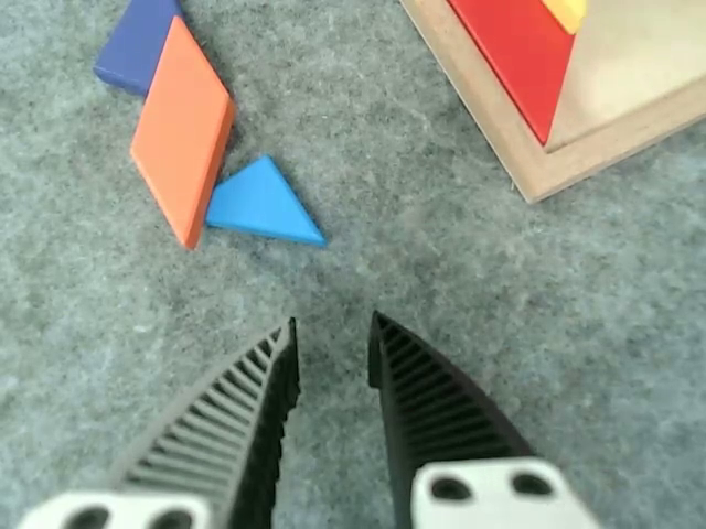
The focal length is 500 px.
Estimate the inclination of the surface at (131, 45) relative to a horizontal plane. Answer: 3 degrees
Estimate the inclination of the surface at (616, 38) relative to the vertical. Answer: 89 degrees
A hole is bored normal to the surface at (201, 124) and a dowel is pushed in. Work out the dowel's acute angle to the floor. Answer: 88 degrees
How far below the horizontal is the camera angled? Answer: 76 degrees
